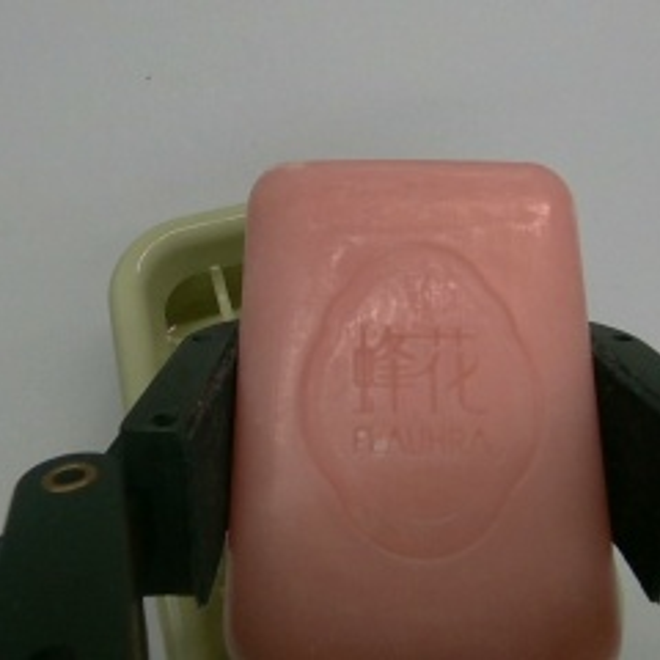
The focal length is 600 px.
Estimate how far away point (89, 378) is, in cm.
16.2
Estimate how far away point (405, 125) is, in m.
0.20
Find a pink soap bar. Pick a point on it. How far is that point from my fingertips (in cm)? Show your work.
Where the fingertips would meet: at (392, 370), depth ~ 11.4 cm
Pink soap bar: at (419, 543), depth ~ 6.9 cm
Forward = object depth - fingertip depth = 6.9 - 11.4 = -4.5 cm
Right of the fingertips ~ -0.1 cm
Down from the fingertips ~ 1.7 cm
Straight-line distance = sqrt(forward**2 + right**2 + down**2) = sqrt((-4.5)**2 + (-0.1)**2 + 1.7**2) = 4.8 cm
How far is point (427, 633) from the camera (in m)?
0.07
